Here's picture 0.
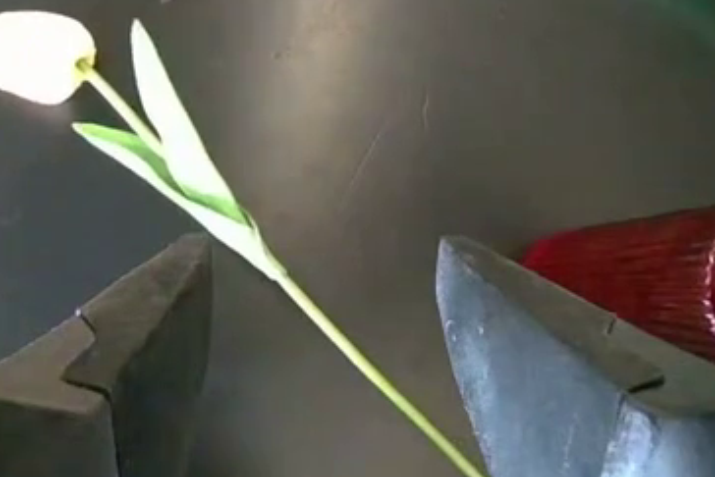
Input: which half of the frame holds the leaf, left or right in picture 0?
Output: left
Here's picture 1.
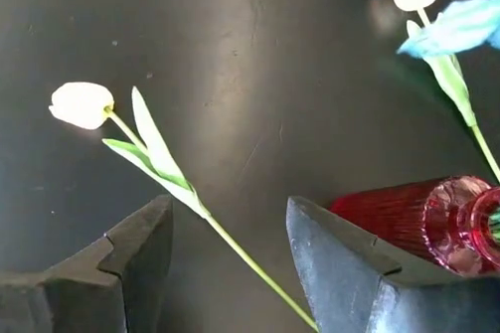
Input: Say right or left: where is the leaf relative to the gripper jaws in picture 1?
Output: left
